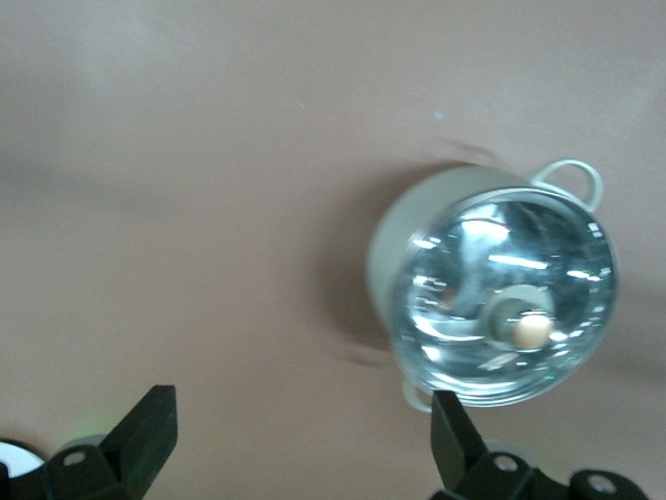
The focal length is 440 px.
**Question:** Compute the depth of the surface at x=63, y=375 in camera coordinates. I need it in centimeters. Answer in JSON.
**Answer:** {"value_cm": 57.3}

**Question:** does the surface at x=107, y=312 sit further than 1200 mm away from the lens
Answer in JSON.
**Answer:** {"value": false}

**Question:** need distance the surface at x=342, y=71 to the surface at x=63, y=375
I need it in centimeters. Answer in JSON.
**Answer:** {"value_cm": 52.8}

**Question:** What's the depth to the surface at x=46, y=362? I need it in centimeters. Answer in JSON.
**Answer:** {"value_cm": 56.6}

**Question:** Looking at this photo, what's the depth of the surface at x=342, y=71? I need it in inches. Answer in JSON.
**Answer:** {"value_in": 19.2}

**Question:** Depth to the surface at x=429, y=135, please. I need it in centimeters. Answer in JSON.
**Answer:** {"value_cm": 51.7}

